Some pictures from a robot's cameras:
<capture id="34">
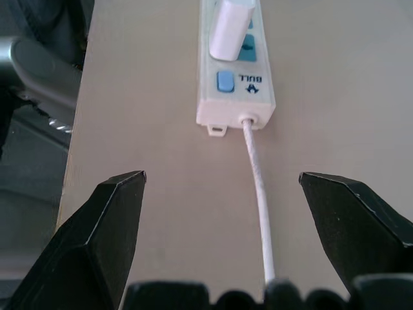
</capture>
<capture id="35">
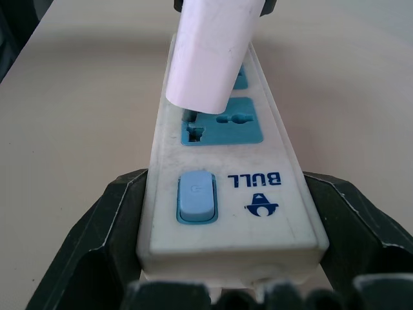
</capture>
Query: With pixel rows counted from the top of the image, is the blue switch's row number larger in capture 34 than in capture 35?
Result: no
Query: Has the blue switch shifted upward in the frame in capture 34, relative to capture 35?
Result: yes
